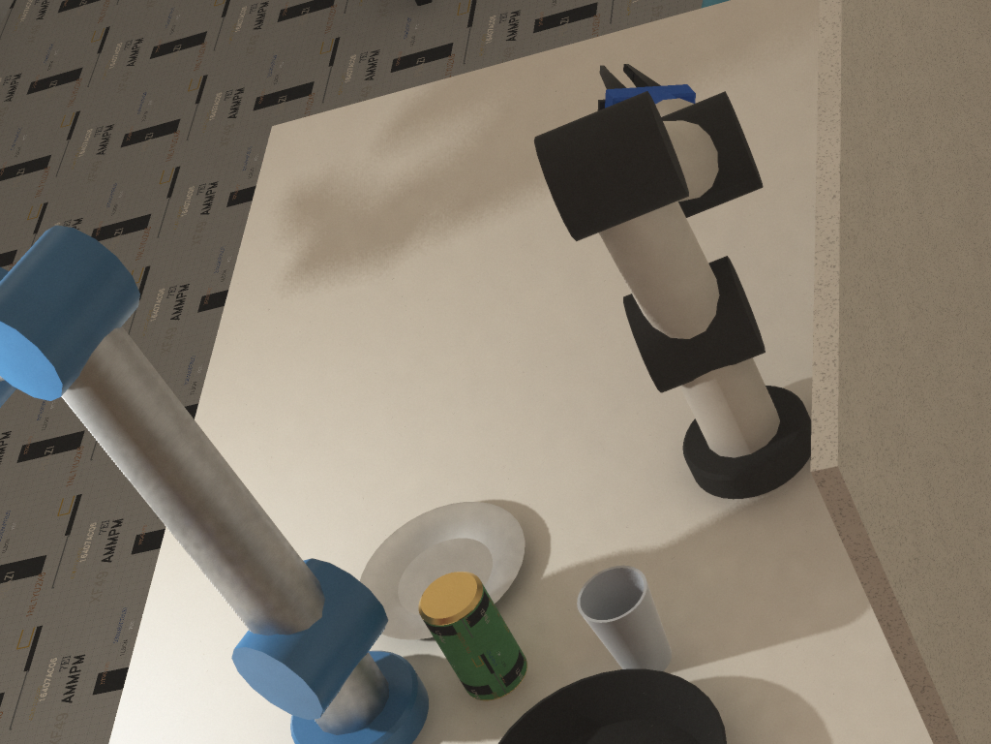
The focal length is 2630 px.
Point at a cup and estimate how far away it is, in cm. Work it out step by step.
Position in the image: (625, 618)
Endpoints: (603, 569), (638, 668)
Apparent size = sqrt((638 - 603)**2 + (668 - 569)**2) = 105 px
True size ~ 9.7 cm
Depth = focal length * true size / apparent size = 2630 * 9.7 / 105 = 243.0 cm
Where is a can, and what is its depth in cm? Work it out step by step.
Position in the image: (472, 635)
Endpoints: (438, 578), (507, 693)
Apparent size = sqrt((507 - 438)**2 + (693 - 578)**2) = 134 px
True size ~ 13.3 cm
Depth = focal length * true size / apparent size = 2630 * 13.3 / 134 = 261.0 cm
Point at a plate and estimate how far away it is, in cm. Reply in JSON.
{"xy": [440, 552], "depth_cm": 271.6}
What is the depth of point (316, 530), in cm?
282.6
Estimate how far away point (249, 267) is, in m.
3.242
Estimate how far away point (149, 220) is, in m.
5.147
